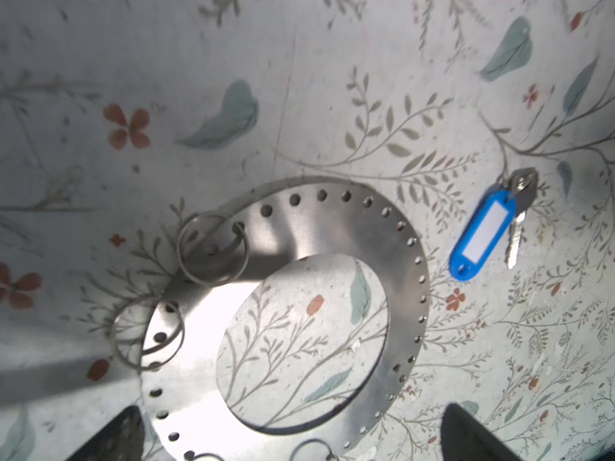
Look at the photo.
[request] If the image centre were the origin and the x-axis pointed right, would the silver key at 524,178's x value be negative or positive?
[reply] positive
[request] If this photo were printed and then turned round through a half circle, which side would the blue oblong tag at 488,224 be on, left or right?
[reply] left
